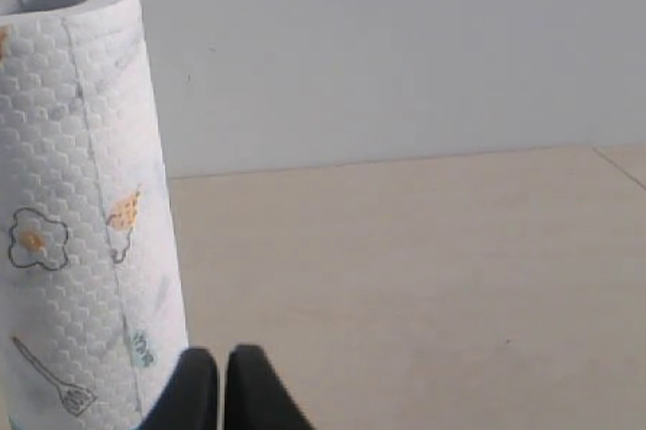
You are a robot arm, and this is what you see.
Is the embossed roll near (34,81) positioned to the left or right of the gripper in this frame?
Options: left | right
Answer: left
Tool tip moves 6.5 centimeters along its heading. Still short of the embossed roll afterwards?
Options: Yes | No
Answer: Yes
